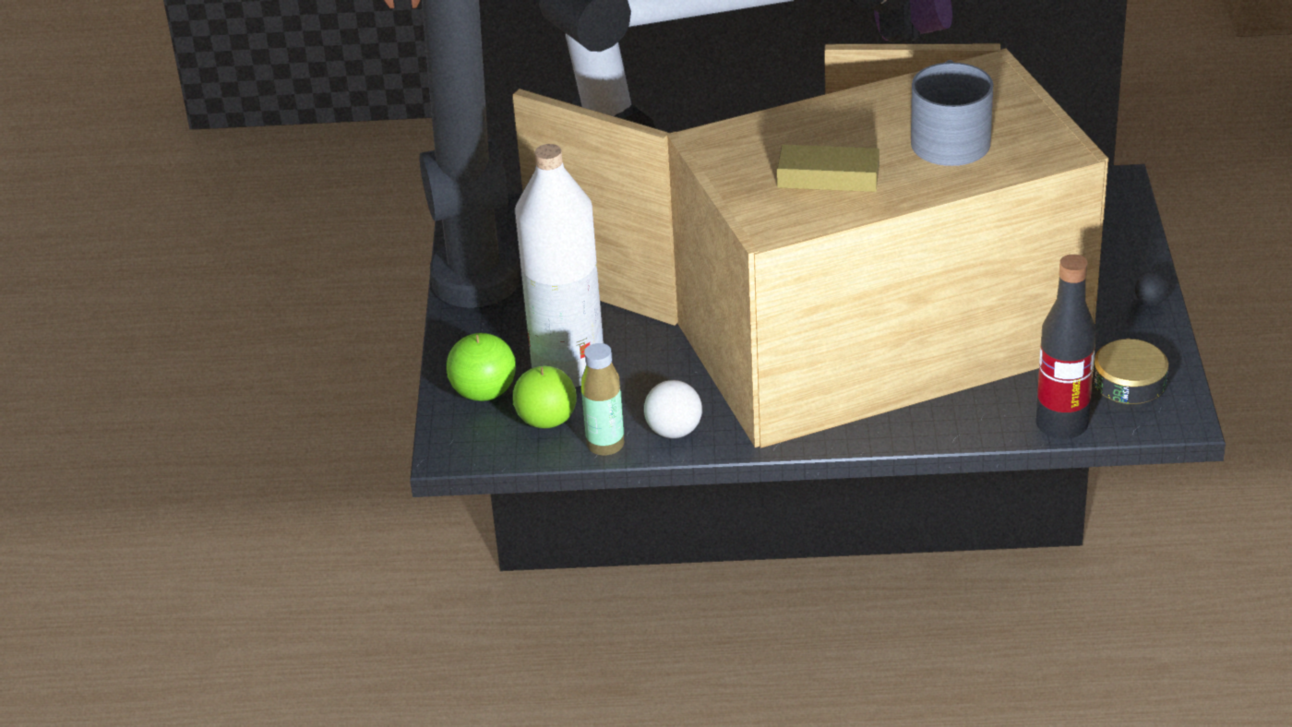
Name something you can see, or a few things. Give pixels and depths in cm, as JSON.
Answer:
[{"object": "ball", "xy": [673, 409], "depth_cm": 282.8}, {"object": "can", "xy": [1130, 371], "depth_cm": 286.8}]

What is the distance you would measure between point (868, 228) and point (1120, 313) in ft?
1.49

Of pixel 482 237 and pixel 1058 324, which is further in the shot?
pixel 482 237

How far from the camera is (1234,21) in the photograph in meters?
5.19

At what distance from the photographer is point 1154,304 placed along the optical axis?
9.856 feet

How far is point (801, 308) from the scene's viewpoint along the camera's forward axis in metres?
2.75

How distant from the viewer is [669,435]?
9.346 feet

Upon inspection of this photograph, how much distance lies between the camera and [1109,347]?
2.90 m

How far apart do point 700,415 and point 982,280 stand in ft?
1.17

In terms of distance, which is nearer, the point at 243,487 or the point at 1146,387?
the point at 1146,387

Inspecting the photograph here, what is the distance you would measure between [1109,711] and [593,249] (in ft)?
4.41

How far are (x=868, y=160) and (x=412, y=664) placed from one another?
4.857 ft

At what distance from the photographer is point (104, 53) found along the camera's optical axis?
537.0 cm

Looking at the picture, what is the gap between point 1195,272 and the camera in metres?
4.57

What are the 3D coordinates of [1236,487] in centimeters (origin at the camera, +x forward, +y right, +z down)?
(412.1, 98.1, 20.6)

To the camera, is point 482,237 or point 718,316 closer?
point 718,316

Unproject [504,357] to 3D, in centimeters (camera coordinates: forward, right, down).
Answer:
(290.7, -16.6, -0.7)

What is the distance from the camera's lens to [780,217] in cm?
272.6
